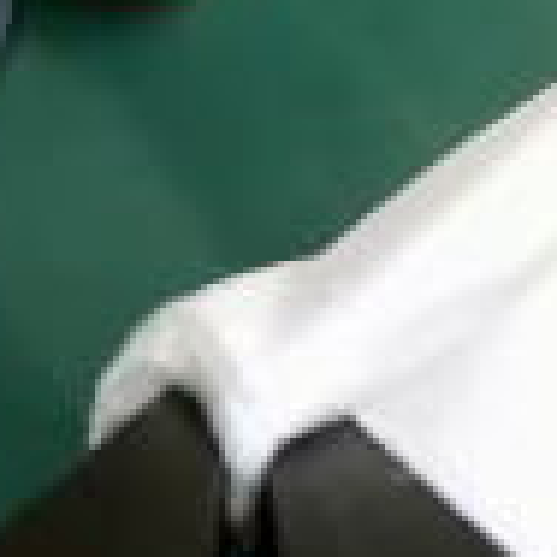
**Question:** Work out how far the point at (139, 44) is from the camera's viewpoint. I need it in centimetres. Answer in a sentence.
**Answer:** From the lens, the point at (139, 44) is about 75 cm away.

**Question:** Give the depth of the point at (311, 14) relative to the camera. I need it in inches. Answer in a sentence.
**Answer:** The range from the camera to the point at (311, 14) is 31 in.

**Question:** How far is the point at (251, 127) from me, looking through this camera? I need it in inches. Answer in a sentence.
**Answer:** The z-distance from the camera to the point at (251, 127) is 29 in.

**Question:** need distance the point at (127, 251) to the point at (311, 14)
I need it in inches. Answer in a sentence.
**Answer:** A string stretched from the point at (127, 251) to the point at (311, 14) would measure 7 in.

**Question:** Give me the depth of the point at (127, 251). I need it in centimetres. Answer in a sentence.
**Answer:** The camera is separated from the point at (127, 251) by 68 cm.

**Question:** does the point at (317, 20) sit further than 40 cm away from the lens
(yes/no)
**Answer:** yes

